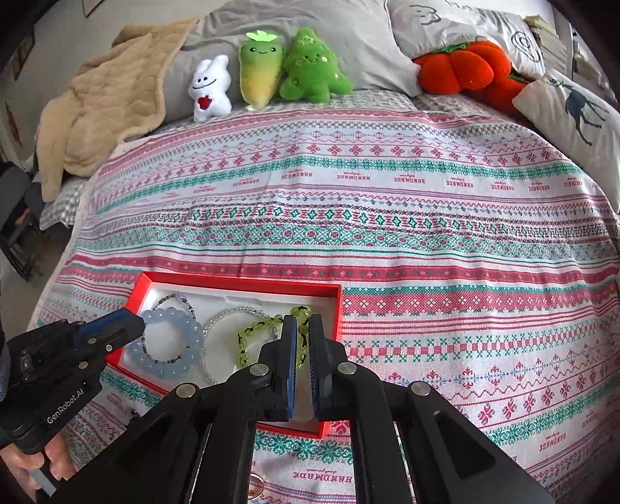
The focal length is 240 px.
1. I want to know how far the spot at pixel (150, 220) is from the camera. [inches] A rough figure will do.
approx. 11 in
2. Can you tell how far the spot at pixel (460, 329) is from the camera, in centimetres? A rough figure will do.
approx. 16 cm
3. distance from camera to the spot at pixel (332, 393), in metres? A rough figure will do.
approx. 0.07 m
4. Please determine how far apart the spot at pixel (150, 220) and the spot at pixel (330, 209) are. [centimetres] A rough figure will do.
approx. 24 cm
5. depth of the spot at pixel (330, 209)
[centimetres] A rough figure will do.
approx. 25 cm
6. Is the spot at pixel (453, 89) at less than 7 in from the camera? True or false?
false
